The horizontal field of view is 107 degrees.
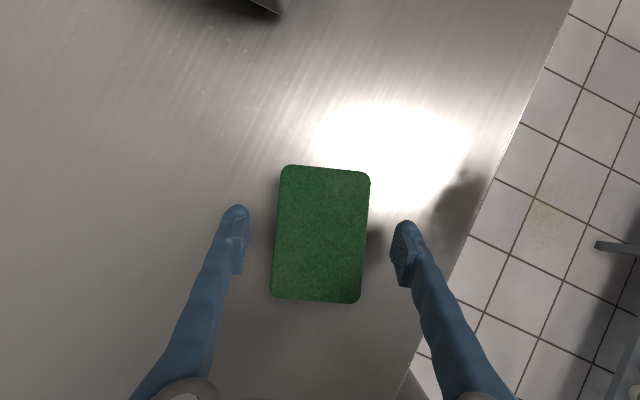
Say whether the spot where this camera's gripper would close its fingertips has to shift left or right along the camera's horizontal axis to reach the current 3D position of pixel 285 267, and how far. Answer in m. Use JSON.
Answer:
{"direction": "left", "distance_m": 0.025}

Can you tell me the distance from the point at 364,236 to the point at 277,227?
0.061 m

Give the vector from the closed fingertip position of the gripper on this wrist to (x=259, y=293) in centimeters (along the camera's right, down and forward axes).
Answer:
(-5.1, 5.3, 2.2)

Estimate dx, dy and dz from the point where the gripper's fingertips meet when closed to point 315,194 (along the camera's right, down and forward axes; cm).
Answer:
(-0.5, -2.8, -0.6)

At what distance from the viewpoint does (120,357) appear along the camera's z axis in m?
0.191

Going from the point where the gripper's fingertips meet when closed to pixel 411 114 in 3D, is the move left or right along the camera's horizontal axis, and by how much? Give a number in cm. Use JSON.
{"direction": "right", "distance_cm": 7.7}

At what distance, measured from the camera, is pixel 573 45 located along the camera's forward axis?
3.876 ft

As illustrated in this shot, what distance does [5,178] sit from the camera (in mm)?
188

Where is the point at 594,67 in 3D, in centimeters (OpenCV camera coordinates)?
(135.3, -65.3, 118.6)

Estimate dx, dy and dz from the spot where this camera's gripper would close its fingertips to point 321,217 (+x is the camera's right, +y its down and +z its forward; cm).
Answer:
(0.0, -1.2, -0.6)

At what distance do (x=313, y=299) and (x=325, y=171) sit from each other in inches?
3.53

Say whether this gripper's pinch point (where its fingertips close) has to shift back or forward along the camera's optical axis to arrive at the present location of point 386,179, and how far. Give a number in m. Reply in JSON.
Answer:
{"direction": "forward", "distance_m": 0.029}

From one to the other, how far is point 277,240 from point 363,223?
0.061 metres

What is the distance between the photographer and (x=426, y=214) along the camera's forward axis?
20.6cm

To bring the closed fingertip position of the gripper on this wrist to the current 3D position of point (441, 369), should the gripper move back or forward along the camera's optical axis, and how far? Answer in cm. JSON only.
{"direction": "back", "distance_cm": 8.6}

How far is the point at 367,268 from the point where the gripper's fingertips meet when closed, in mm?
58

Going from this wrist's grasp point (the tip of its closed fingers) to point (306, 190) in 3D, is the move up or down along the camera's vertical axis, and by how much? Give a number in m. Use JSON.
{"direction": "up", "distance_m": 0.031}

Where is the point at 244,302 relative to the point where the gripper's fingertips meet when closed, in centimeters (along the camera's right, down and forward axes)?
(-6.3, 6.0, 2.1)

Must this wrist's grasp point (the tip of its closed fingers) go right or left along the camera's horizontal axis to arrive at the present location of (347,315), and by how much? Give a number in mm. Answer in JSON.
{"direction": "right", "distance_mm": 21}

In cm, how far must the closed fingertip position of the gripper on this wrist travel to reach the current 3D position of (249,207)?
6.6
